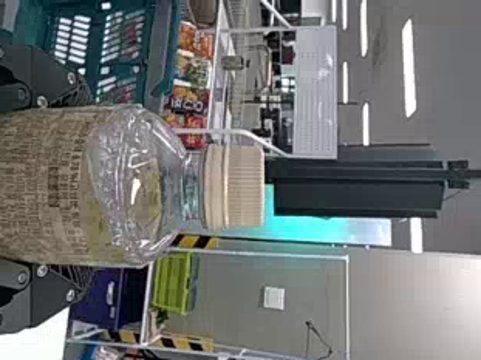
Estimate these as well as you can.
From this photo, how wide is the basket at x=177, y=274?
a) 0.12 meters b) 0.06 meters c) 0.27 meters
-> c
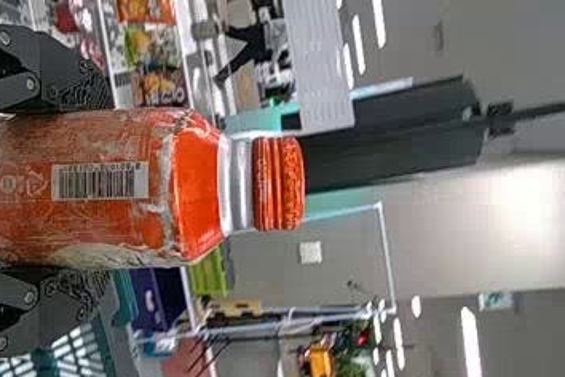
From this photo, how wide is the ribbed red cap?
a) 0.02 meters b) 0.04 meters
-> a
